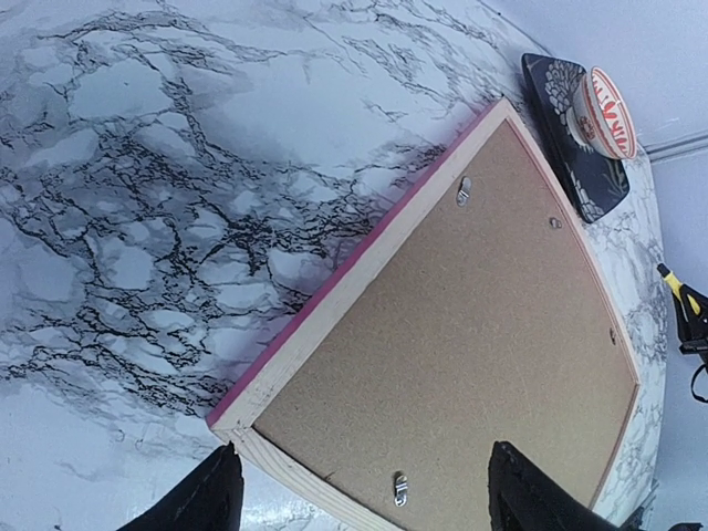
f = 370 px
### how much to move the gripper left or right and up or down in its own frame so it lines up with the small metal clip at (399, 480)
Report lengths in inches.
right 0.9 and down 4.5

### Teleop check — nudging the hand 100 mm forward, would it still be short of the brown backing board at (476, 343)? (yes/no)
Yes.

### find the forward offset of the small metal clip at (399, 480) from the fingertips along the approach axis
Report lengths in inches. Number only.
2.8

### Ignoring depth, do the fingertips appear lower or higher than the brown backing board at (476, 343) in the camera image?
Lower.

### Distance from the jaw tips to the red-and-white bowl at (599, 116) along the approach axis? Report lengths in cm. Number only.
28.5

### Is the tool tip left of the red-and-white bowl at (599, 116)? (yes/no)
Yes.

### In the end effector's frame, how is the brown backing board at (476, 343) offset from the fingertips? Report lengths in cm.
right 7.7, down 5.8 and forward 13.9

